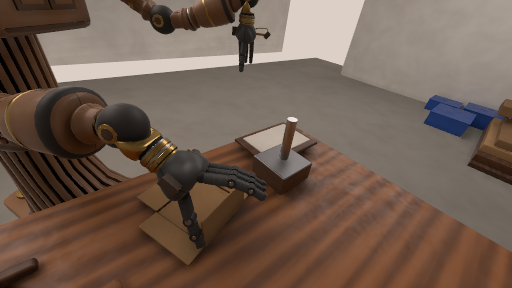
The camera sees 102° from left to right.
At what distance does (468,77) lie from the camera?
335.3 cm

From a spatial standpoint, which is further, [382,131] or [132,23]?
[132,23]

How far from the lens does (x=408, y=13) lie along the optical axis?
3.670 m

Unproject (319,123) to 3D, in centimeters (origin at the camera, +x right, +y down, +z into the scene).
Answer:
(81.1, -26.2, 267.9)

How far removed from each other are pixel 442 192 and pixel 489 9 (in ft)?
10.246

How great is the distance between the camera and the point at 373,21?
4.096 meters

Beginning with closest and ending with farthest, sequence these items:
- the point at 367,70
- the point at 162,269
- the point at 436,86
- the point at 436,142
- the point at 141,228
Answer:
the point at 162,269
the point at 141,228
the point at 436,142
the point at 436,86
the point at 367,70

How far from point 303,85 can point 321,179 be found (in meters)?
3.566

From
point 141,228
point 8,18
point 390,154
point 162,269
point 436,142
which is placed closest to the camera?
point 162,269

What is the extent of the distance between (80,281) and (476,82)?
4.931m

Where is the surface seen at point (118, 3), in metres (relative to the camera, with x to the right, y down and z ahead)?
(-2.277, -2.327, 3.475)

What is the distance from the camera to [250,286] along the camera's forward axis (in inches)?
14.57

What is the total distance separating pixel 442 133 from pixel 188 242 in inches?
142.19

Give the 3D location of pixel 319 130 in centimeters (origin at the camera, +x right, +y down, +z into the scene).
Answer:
(76.4, -16.2, 252.4)

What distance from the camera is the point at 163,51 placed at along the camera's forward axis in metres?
4.274

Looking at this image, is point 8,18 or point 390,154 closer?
point 8,18

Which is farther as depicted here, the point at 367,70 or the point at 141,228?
the point at 367,70

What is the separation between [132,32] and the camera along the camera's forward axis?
3788mm

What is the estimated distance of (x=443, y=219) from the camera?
1.796ft

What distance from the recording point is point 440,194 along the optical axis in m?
1.808

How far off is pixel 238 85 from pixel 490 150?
10.589ft

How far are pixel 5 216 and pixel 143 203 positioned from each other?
4.728ft

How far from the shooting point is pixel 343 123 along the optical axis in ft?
9.044
